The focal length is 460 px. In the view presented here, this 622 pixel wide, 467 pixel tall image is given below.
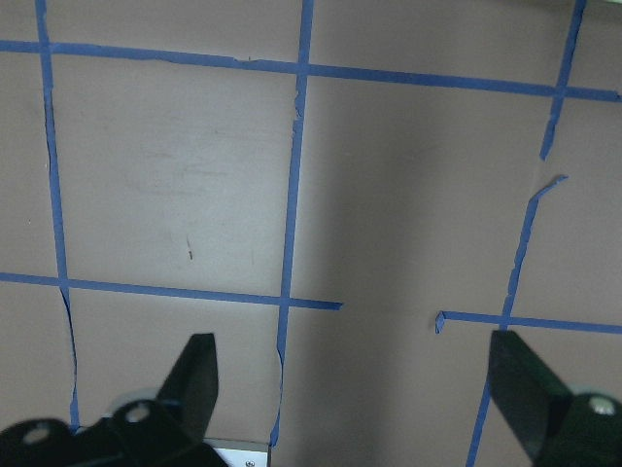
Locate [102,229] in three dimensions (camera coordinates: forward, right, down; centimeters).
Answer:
(46.5, -22.2, -0.3)

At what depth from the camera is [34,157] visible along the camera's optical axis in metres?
0.443

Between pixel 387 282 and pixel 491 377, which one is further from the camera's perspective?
pixel 387 282

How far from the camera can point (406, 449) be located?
54.9cm

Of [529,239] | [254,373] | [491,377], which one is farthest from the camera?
[254,373]

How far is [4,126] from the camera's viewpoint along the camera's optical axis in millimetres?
435

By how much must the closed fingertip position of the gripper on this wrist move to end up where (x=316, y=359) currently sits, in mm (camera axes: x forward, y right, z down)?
(352, -14, 105)

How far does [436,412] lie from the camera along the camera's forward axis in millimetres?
531

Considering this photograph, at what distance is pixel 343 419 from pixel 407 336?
132 millimetres

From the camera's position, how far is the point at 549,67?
0.412 m

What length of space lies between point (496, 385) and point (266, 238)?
1.141ft

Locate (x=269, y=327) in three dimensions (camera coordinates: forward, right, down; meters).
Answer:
(0.500, -0.054, 0.105)

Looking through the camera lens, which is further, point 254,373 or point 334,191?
point 254,373

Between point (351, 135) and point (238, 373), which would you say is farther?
point (238, 373)

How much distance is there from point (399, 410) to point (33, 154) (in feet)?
1.565

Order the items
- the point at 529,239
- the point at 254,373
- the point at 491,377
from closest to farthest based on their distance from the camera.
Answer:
the point at 491,377, the point at 529,239, the point at 254,373

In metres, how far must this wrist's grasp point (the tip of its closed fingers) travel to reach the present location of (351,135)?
0.304

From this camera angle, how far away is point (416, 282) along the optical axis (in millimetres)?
480

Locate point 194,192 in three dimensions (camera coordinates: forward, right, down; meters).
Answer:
(0.451, -0.123, -0.039)

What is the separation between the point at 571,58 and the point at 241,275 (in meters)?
0.377

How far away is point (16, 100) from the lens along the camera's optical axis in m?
0.427

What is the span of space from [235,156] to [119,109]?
116 millimetres

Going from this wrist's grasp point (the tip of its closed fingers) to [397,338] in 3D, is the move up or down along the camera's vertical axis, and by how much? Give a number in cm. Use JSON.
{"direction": "down", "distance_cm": 7.8}

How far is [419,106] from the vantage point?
0.425 m

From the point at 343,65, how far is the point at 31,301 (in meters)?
0.413

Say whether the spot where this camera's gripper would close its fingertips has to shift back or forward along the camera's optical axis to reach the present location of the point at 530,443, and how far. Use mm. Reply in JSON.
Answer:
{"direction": "back", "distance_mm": 45}

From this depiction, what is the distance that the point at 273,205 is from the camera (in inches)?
17.93
